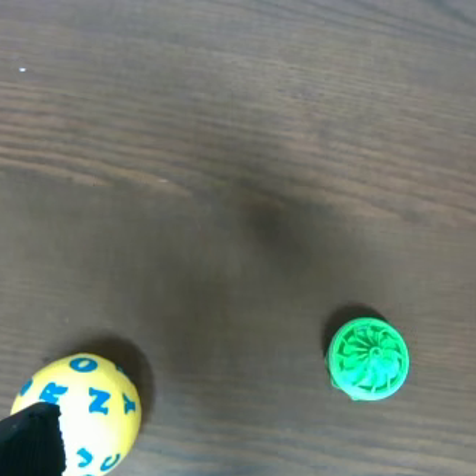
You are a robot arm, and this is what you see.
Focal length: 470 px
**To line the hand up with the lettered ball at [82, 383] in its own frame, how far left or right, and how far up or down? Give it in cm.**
10.1 cm left; 8.9 cm down

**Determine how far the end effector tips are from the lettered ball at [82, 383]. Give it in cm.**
17.9 cm

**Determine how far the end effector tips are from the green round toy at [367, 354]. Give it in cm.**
21.0 cm

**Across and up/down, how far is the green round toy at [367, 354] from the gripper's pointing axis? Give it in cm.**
5.4 cm right; 11.0 cm down

